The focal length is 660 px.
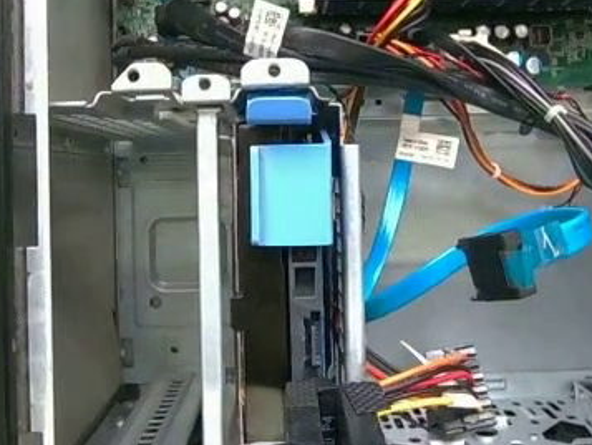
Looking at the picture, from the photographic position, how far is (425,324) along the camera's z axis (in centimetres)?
33.1

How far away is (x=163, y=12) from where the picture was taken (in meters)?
0.27

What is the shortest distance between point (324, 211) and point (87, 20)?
14.7cm

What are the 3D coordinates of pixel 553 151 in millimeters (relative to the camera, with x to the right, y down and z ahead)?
(127, -35, 323)

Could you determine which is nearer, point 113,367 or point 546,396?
point 113,367

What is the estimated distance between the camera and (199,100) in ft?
0.54

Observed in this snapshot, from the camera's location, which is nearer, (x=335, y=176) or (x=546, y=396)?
(x=335, y=176)

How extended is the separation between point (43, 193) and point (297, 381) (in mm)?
79

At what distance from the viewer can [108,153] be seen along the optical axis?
0.31 m

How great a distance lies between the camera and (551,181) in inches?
12.69

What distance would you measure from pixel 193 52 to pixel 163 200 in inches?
3.70

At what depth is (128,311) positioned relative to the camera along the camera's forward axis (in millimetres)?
323

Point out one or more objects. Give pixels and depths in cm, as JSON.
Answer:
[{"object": "disk", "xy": [292, 193], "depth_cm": 16.9}]

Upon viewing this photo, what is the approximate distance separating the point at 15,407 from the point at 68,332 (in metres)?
0.08

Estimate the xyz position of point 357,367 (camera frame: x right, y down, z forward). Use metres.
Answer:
(0.016, 0.039, 0.182)

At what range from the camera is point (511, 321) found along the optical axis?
332 mm

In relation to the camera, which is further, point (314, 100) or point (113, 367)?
point (113, 367)

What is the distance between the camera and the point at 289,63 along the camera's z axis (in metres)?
0.17
